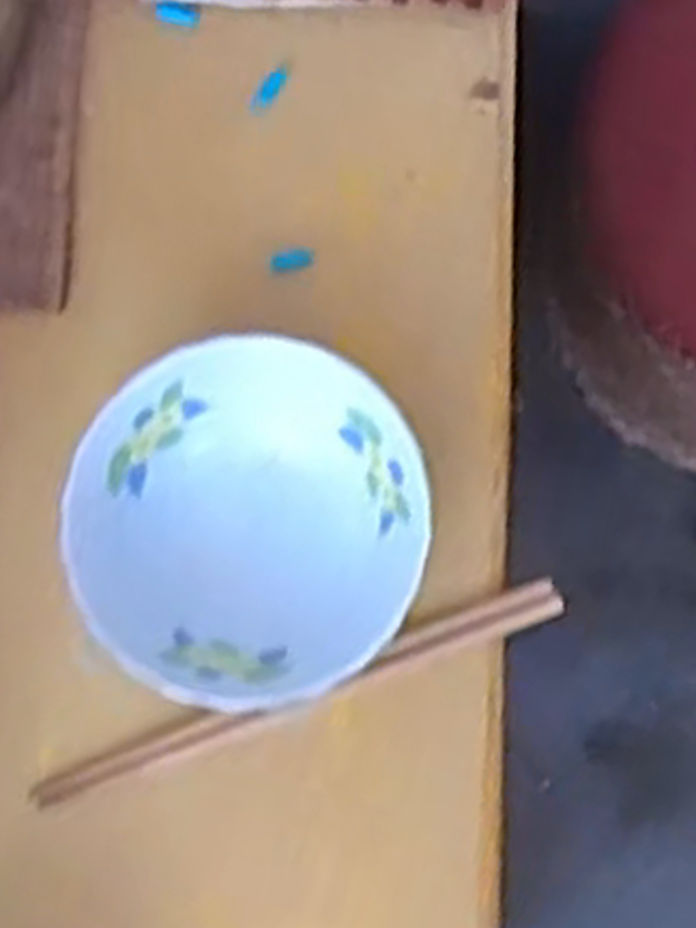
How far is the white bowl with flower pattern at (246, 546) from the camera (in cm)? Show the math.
Edge pixels: (246, 334), (246, 714)
Actual span ≈ 15.8 cm
Span in the image = 714 - 334 = 380 px
Focal length ≈ 1570 px
Depth = focal length × actual span / span in the image = 1570 × 15.8 / 380 = 65.3 cm
